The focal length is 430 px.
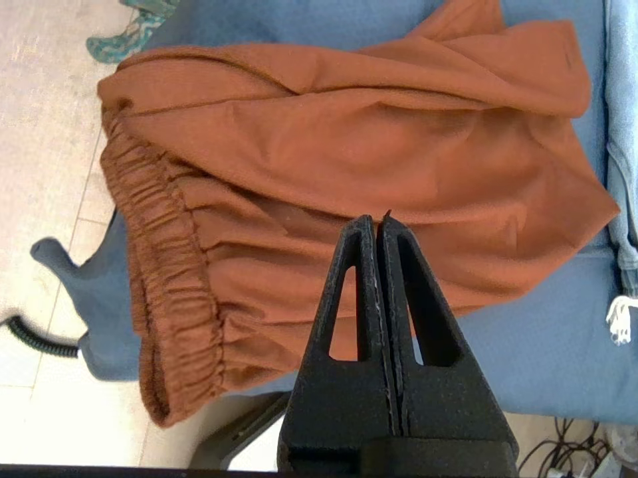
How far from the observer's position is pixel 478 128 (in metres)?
0.38

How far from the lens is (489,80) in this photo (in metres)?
0.35

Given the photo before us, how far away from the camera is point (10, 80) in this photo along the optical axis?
0.75m

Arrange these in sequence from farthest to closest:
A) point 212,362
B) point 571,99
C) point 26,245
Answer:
point 26,245
point 571,99
point 212,362

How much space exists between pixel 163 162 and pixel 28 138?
62.6cm

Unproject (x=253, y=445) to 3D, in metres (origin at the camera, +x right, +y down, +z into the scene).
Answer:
(-0.101, 0.320, 0.664)

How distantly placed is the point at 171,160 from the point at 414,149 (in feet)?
0.60

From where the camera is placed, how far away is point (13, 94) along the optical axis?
0.76 meters

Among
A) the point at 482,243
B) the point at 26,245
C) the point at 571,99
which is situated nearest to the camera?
the point at 482,243

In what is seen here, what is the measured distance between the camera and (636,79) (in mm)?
482

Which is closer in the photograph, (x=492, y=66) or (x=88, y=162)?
(x=492, y=66)

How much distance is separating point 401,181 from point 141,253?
0.632 feet

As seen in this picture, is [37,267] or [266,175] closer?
[266,175]

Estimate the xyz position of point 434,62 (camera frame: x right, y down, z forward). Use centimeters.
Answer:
(9.5, -14.4, 35.2)

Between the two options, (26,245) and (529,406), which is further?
(26,245)

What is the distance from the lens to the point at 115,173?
0.29 metres

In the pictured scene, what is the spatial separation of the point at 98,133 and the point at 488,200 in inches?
28.61

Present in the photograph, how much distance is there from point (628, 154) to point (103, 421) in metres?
0.92

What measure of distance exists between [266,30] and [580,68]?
0.34 m

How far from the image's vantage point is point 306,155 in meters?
0.31

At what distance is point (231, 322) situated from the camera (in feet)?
0.93

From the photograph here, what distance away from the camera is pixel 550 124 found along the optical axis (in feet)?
1.39

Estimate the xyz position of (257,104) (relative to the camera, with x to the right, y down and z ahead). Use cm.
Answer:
(-4.1, -9.0, 29.3)
